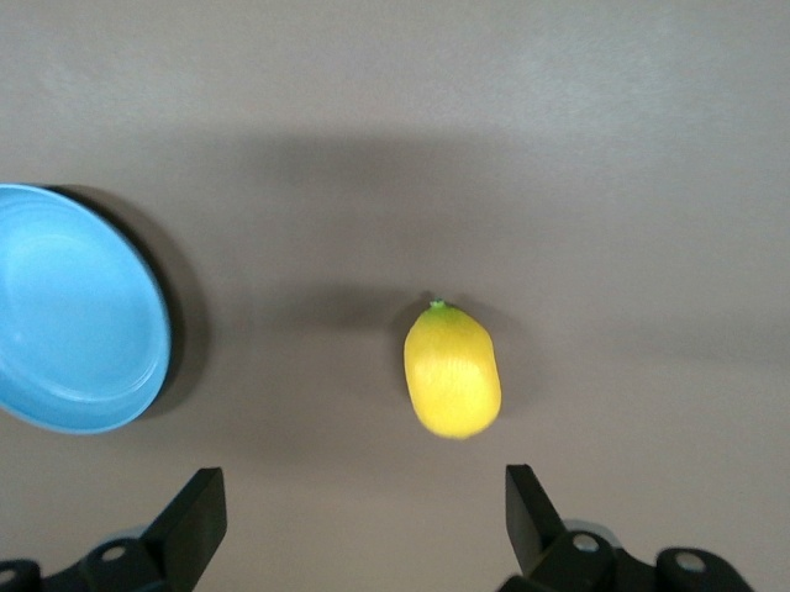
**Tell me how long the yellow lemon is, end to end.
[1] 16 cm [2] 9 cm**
2

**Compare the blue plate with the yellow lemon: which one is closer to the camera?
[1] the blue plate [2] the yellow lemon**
2

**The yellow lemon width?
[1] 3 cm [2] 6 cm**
2

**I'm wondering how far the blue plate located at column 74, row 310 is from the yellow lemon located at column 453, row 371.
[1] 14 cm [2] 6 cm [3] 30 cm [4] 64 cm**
3

